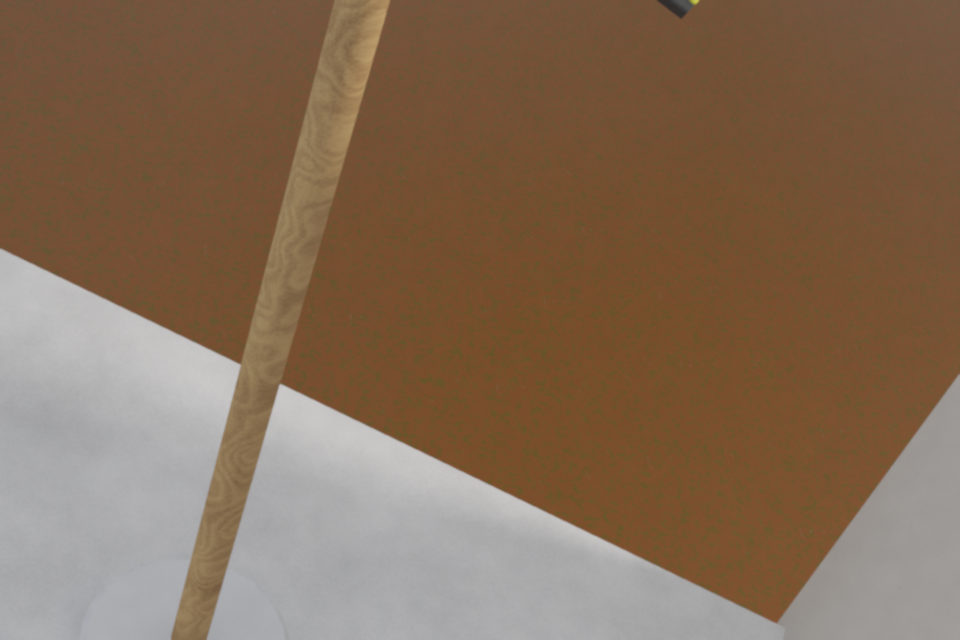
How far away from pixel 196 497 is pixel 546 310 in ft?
5.03

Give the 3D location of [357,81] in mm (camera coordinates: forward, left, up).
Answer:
(284, 26, 51)

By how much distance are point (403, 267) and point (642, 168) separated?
617 millimetres

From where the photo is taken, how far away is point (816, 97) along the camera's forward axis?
2826 millimetres

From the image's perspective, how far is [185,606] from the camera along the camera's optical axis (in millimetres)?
400

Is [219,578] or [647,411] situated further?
[647,411]

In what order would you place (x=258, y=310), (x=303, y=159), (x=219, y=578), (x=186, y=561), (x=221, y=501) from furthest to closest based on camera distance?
(x=186, y=561) > (x=219, y=578) > (x=221, y=501) > (x=258, y=310) > (x=303, y=159)

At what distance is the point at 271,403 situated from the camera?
1.138ft

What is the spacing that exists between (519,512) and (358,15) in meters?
0.28

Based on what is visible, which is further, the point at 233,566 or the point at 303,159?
the point at 233,566

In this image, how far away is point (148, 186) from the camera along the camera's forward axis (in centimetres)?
192.5

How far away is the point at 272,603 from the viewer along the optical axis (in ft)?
1.43

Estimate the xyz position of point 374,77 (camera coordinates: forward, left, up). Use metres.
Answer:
(2.343, 0.186, 0.427)

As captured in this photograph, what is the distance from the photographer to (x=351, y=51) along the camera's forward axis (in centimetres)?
27.8

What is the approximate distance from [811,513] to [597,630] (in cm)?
141.8

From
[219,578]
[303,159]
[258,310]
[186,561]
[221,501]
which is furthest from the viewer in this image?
[186,561]

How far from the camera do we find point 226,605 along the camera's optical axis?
430 millimetres

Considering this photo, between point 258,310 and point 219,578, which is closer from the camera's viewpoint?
point 258,310

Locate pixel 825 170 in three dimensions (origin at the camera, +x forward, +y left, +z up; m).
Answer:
(2.591, -0.674, 0.291)

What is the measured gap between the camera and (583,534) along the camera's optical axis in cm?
51.3

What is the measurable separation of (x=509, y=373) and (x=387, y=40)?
2.847 ft

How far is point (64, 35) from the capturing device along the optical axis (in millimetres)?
2150

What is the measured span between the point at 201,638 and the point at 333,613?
5.4cm
